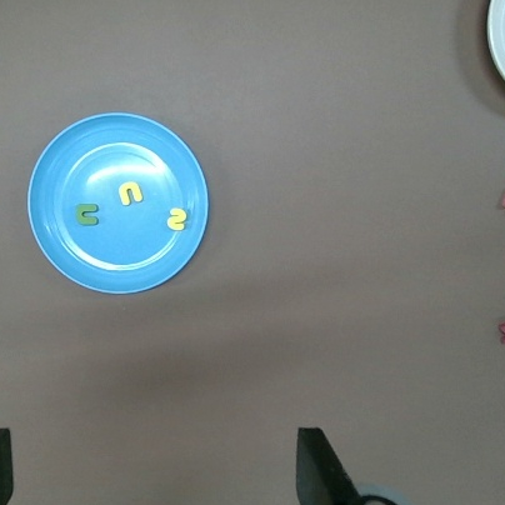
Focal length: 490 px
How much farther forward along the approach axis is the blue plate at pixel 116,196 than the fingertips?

391 mm

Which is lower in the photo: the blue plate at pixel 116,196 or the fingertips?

the fingertips

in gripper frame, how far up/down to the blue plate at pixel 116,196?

94 mm up

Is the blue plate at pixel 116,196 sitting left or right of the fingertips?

left

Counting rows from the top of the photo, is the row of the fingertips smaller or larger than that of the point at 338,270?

larger

